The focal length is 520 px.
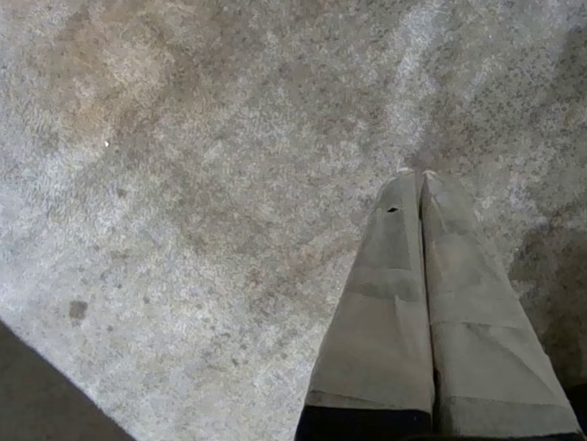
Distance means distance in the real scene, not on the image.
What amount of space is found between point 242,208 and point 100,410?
0.283 metres

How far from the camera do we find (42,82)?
0.511 m

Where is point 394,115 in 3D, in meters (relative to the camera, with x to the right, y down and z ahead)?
(0.092, -0.096, 0.463)

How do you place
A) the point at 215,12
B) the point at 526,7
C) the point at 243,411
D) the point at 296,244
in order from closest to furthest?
the point at 526,7
the point at 215,12
the point at 296,244
the point at 243,411

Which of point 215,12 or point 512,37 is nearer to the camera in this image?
point 512,37

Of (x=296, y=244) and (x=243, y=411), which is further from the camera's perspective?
(x=243, y=411)

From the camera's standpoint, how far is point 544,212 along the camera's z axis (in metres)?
0.463

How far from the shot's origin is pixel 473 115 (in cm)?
45.2

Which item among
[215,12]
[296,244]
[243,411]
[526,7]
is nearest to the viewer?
[526,7]

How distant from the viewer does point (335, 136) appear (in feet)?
1.566

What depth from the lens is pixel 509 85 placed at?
440 millimetres

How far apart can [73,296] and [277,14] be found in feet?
1.142

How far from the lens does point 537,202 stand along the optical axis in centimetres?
46.1

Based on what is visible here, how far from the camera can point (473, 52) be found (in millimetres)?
438

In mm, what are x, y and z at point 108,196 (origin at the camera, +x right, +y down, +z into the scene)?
(-176, -23, 529)

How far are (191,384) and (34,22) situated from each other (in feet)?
1.245

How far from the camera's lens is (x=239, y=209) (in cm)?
51.0

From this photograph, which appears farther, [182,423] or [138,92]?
[182,423]

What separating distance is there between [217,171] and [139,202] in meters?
0.084

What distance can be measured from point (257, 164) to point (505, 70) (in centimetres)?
24.2

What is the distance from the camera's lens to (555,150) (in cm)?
44.7

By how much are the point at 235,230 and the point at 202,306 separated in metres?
0.089

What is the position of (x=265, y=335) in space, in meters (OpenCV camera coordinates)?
(-0.027, 0.117, 0.541)
